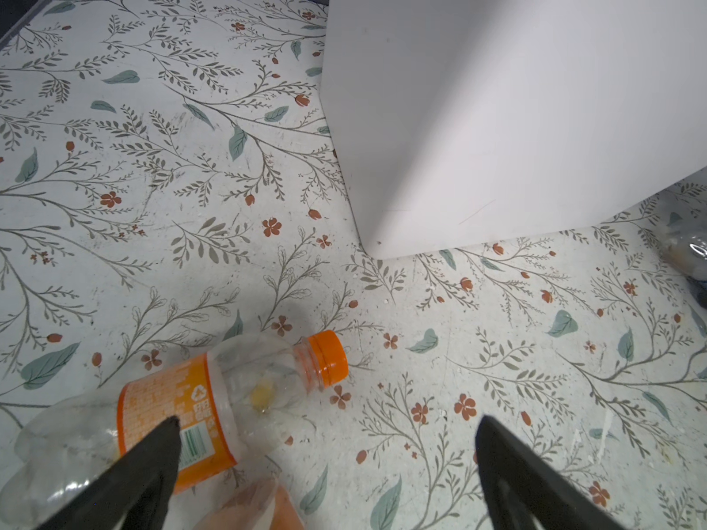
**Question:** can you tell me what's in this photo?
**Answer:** a clear plastic bottle with an orange cap and label lies on a white surface with a leafy floral print, near a big plain white object and the dark tips of a gripper.

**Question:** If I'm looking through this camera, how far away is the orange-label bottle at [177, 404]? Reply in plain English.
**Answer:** Looks like 13.2 cm.

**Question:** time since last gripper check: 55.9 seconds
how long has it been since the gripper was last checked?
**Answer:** it's been 55.9 seconds since the last gripper check.

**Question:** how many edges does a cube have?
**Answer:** a cube has 12 edges.

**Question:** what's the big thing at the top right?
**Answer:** a plain white box-like object

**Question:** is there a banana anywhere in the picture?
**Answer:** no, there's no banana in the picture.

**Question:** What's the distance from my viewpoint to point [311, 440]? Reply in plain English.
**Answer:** Depth: 19.2 cm.

